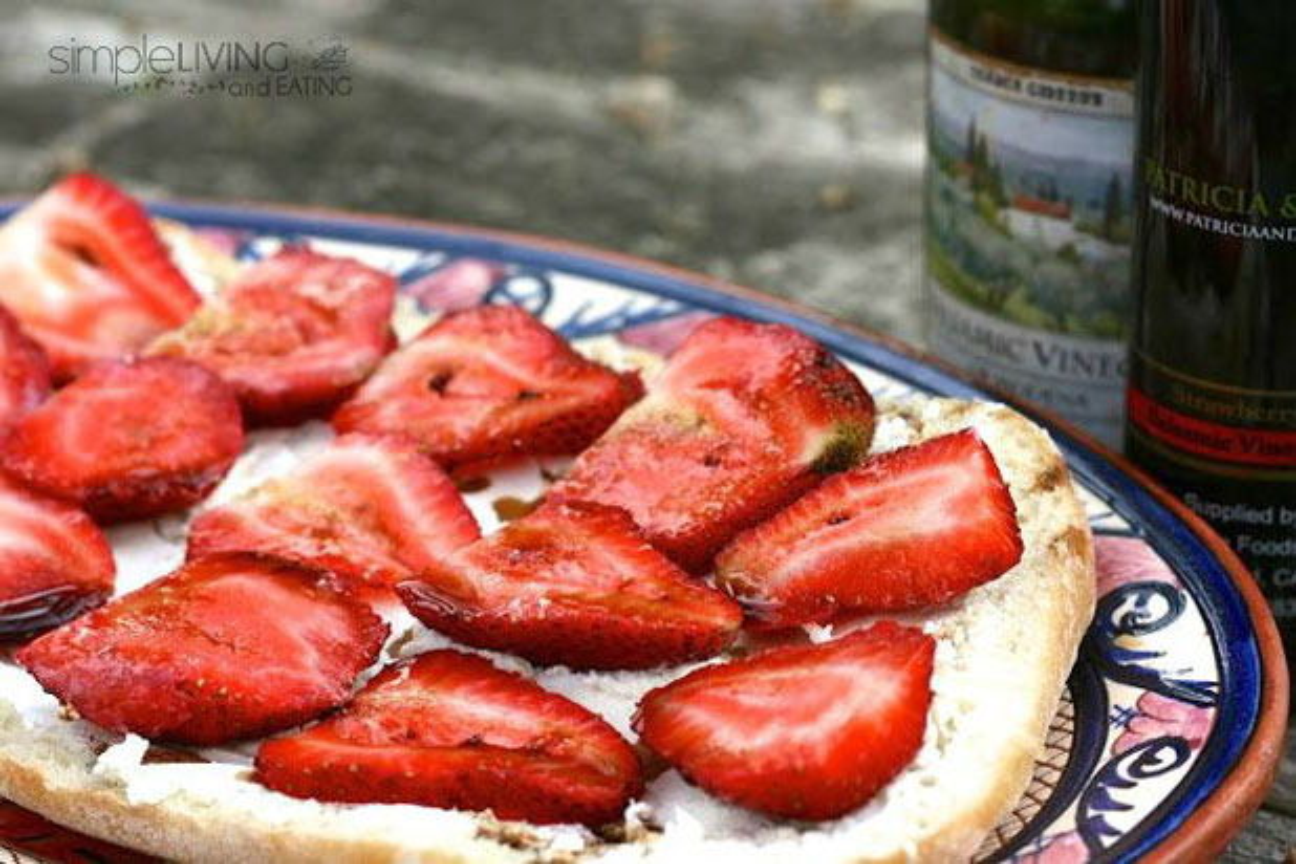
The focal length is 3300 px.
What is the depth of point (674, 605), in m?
0.332
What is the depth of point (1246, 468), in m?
0.364
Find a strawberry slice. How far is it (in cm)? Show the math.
Pixel: (458, 747)
Edges: (265, 743), (638, 760)
Span in the image = √((638 − 265)² + (760 − 743)²) = 373 px
Real span ≈ 3.6 cm
Depth = focal length × real span ÷ span in the image = 3300 × 3.6 ÷ 373 = 31.8 cm
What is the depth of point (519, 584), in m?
0.335
